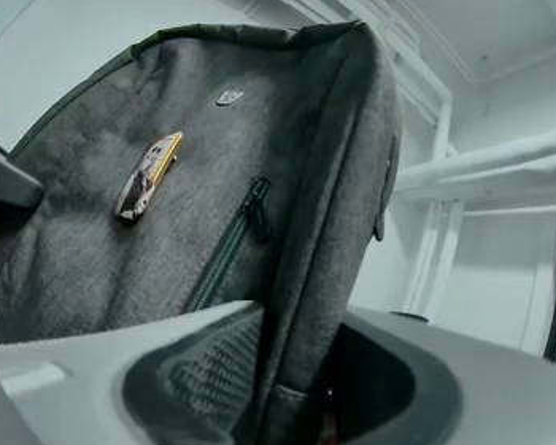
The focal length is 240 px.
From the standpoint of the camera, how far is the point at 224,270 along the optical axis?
128 millimetres

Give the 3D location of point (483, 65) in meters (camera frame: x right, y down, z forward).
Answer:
(1.830, -1.327, 1.402)

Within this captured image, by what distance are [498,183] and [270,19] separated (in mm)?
1936

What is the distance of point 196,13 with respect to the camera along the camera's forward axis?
4.119ft

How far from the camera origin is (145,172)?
15.3cm

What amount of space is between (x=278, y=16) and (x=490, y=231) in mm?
2213

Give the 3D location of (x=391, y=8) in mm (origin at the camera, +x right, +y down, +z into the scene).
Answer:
(805, -1508, 1189)

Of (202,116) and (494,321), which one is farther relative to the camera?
(494,321)

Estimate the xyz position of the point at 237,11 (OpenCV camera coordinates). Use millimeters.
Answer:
(-329, -1515, 1343)

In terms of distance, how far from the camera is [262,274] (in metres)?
0.125

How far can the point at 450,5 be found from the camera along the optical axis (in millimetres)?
1110

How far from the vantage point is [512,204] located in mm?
1181

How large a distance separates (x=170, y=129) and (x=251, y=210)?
0.325 feet

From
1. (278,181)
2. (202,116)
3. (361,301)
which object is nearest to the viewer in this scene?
(278,181)

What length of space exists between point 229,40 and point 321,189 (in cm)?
18.9

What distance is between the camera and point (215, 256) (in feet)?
0.426

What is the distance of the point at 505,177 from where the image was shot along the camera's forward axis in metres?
0.984

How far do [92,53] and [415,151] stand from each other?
263.7 cm

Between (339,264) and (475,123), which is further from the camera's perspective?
(475,123)

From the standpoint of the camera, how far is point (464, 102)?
1.570 m

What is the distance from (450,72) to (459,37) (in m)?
0.321

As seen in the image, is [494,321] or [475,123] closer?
[494,321]

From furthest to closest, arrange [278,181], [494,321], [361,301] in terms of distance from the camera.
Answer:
[361,301]
[494,321]
[278,181]
